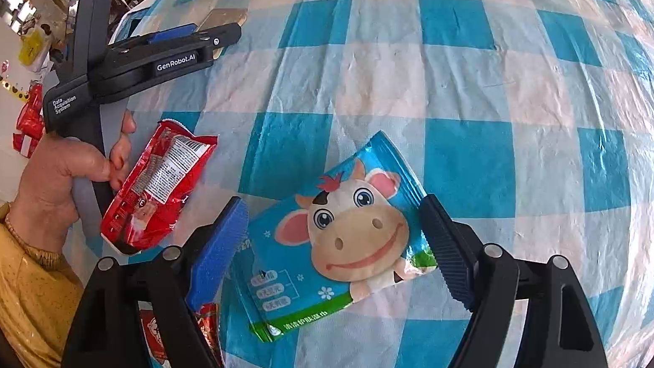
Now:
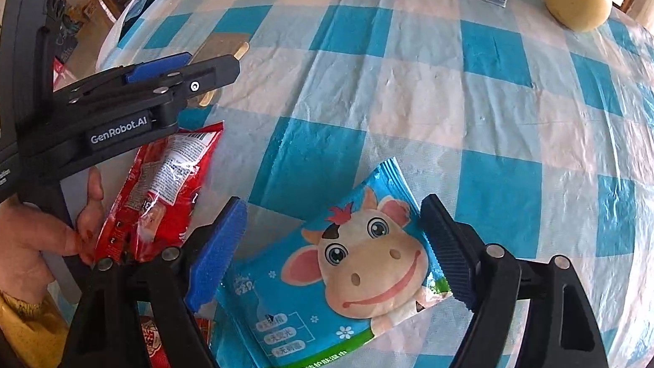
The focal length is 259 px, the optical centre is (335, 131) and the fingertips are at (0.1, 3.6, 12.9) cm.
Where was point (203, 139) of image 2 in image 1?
[197, 151]
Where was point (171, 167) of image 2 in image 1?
[166, 172]
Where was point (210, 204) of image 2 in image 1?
[206, 199]
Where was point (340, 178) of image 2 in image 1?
[313, 160]
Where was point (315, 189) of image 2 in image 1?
[292, 172]
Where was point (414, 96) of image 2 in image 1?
[375, 75]
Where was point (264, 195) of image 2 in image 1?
[250, 185]
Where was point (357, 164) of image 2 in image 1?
[327, 146]
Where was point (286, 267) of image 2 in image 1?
[279, 228]
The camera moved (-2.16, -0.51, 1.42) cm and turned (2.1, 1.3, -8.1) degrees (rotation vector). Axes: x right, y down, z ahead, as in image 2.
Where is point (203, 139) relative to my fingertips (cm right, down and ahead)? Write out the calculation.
Same point in image 1: (197, 151)
Lens distortion: too large to triangulate
Estimated depth: about 14.7 cm
Right of the camera: about -8.3 cm
Down from the camera: about 0.5 cm
From the fingertips = (right, down, depth) - fingertips = (-8.3, 0.5, 14.7) - (0.1, 3.6, 12.9) = (-8.4, -3.1, 1.8) cm
Would the fingertips close on that exact spot? no
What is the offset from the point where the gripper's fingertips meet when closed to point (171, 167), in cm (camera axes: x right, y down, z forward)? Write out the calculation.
Same point in image 1: (166, 172)
Lens distortion: too large to triangulate
Estimated depth: about 12.7 cm
Right of the camera: about -9.5 cm
Down from the camera: about 2.1 cm
From the fingertips = (right, down, depth) - fingertips = (-9.5, 2.1, 12.7) - (0.1, 3.6, 12.9) = (-9.6, -1.5, -0.2) cm
Would the fingertips close on that exact spot? no
